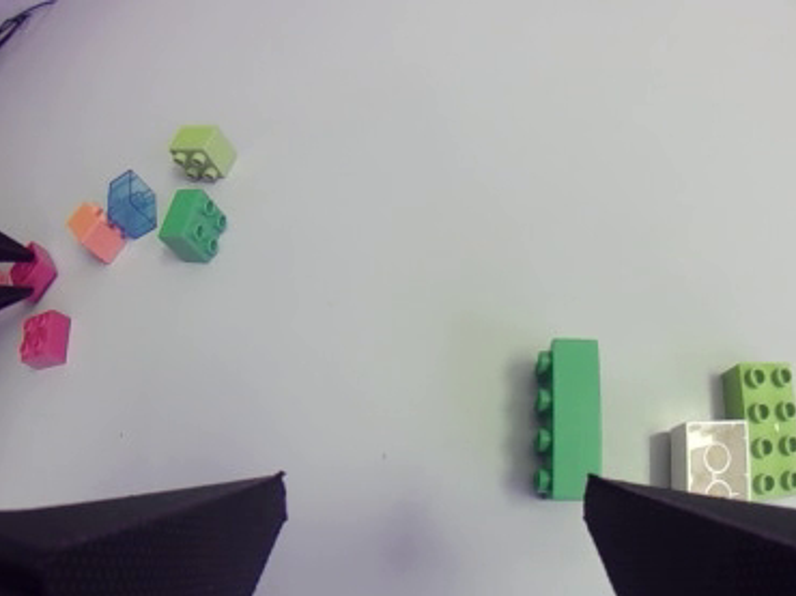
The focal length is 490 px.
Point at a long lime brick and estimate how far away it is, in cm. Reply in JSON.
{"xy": [769, 424], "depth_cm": 18.2}
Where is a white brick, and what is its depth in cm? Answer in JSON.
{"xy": [711, 459], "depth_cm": 18.0}
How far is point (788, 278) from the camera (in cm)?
21.9
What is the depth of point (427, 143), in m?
0.260
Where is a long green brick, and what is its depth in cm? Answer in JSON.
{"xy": [575, 414], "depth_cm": 18.0}
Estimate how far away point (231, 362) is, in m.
0.233
